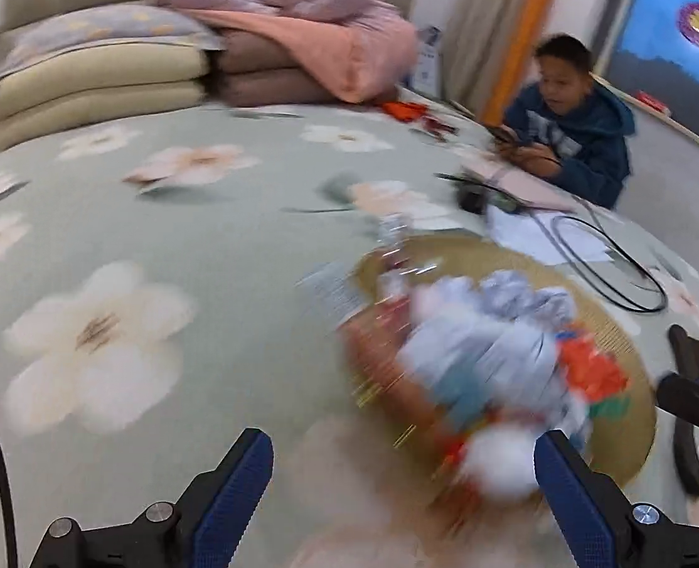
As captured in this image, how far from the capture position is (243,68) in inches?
36.68

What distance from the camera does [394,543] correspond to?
19.5cm

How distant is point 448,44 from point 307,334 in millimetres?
2292

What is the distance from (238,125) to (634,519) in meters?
0.897

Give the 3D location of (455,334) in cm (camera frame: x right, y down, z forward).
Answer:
(6.5, 3.0, 22.7)

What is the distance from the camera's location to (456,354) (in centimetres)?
22.0

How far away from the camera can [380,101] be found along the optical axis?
1157 millimetres

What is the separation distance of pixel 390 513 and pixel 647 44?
212.8 cm

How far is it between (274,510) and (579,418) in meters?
0.191

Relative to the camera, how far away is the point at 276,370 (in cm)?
29.1

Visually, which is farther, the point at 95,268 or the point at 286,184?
the point at 286,184

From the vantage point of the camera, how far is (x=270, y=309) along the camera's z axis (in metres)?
0.345

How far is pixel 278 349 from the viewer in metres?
0.307

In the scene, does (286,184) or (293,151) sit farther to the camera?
(293,151)

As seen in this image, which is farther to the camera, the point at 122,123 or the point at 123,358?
the point at 122,123

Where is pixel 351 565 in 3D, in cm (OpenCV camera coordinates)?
(-0.4, 16.2, 18.1)

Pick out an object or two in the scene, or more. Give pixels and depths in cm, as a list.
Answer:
- flowered bed [122, 225]: 41.6 cm

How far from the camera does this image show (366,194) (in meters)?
0.583
